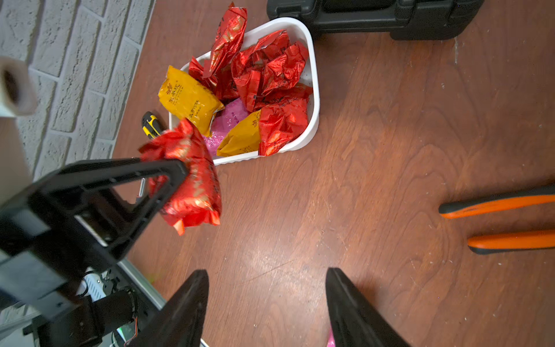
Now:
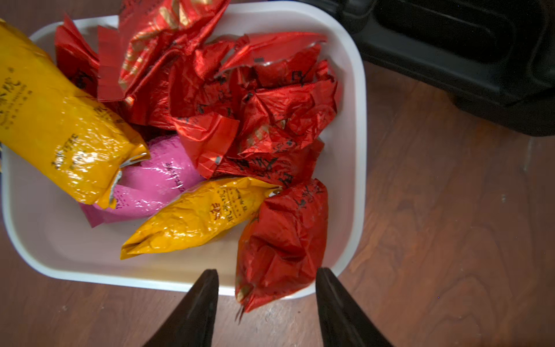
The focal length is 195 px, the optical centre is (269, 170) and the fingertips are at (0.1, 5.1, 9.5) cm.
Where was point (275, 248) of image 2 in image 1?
[273, 126]
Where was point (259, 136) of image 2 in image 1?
[269, 82]
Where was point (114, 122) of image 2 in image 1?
[210, 93]
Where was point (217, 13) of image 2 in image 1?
[242, 30]
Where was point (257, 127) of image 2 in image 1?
[268, 79]
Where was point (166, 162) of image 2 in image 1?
[232, 112]
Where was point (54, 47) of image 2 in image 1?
[188, 70]
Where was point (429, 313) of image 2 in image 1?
[402, 176]
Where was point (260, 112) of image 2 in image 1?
[269, 71]
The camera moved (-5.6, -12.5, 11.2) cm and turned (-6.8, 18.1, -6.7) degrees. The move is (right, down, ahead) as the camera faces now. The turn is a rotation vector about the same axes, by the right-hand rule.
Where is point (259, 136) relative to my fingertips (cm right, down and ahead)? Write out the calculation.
Same point in image 1: (269, 82)
Lens distortion: small, but non-square pixels can throw off triangulation
Depth ≈ 12.5 cm
Right of the camera = (x − centre x) × depth / focal length = (259 − 269) × 12.5 / 195 = -0.6 cm
Down from the camera = (y − centre y) × depth / focal length = (136 − 170) × 12.5 / 195 = -2.2 cm
From the fingertips = (right, down, depth) − fingertips = (-0.6, -2.2, 12.5) − (0.1, 5.1, 9.5) = (-0.7, -7.3, 3.0) cm
Between the fingers? no
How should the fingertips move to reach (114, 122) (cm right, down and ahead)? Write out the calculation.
Same point in image 1: (210, 93)
Lens distortion: small, but non-square pixels can throw off triangulation
Depth ≈ 13.0 cm
Right of the camera ≈ -10.3 cm
Down from the camera ≈ -3.0 cm
From the fingertips = (right, down, depth) − fingertips = (-10.3, -3.0, 13.0) − (0.1, 5.1, 9.5) = (-10.4, -8.1, 3.5) cm
Between the fingers? no
